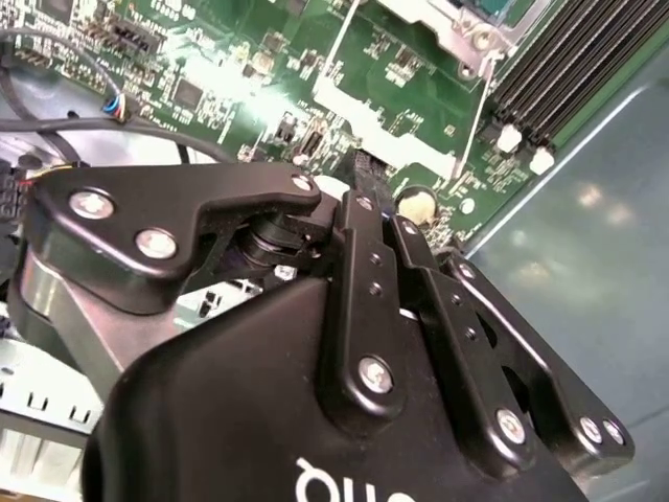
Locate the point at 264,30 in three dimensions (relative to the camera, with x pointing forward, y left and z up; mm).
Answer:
(171, 28, 91)

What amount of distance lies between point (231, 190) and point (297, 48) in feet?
0.343

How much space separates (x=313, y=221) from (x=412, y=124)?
0.324ft

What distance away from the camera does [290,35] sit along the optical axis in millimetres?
171

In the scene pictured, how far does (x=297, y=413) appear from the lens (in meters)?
0.063

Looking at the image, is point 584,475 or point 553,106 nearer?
point 584,475

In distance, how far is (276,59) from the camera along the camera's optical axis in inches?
6.96

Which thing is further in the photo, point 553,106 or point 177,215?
point 553,106

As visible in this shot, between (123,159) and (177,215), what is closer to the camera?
(177,215)

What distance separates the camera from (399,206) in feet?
0.694

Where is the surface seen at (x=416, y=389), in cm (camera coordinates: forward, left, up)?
(8.0, -1.6, -2.7)

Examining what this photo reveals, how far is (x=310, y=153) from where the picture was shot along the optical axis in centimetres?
19.0

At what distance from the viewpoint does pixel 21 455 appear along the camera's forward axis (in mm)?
445

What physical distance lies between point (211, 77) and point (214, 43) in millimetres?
15

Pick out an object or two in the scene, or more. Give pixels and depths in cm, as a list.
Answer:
- circuit board (210, 62): 17.8 cm

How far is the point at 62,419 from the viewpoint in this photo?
20.1 centimetres

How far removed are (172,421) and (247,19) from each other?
0.164 m

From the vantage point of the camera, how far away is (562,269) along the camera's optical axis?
0.179 meters
